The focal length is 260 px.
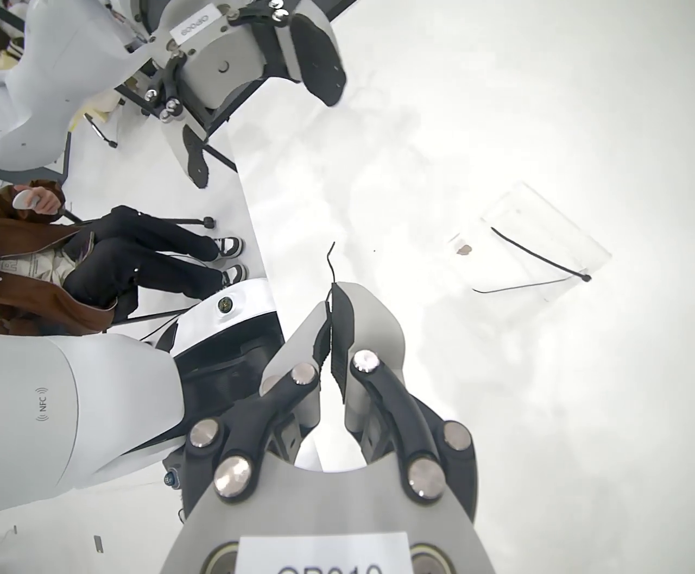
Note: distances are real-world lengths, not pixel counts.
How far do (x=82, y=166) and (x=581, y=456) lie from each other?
3072 millimetres

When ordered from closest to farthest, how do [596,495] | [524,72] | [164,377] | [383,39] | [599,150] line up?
1. [596,495]
2. [599,150]
3. [524,72]
4. [383,39]
5. [164,377]

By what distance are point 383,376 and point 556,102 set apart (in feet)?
1.130

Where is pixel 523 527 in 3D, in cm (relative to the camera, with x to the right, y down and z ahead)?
(16.6, 21.6, 21.8)

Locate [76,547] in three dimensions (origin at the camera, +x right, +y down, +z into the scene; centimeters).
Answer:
(-168.1, 167.0, 145.6)

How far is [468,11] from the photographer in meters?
0.296

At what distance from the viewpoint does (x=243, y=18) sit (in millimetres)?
156

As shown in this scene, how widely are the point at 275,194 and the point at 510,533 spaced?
1.551 ft

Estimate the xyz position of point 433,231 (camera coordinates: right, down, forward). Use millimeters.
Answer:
(102, -58, 286)

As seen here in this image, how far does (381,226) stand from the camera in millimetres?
313

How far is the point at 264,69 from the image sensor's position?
0.186 metres

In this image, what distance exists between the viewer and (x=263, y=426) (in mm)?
70

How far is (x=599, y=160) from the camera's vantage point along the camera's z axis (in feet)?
0.738

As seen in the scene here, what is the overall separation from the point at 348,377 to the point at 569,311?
247 millimetres

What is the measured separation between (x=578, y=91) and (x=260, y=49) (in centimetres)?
30.7

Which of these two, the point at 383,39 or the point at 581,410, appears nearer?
the point at 581,410

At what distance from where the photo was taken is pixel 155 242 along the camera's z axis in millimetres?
879

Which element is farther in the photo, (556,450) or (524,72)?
(524,72)

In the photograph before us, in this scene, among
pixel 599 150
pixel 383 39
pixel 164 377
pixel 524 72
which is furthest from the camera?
pixel 164 377

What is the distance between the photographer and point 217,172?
1.273 metres

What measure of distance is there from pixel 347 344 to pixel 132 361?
1.540 ft

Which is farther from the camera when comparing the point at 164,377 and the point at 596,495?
the point at 164,377

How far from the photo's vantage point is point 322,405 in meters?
0.319
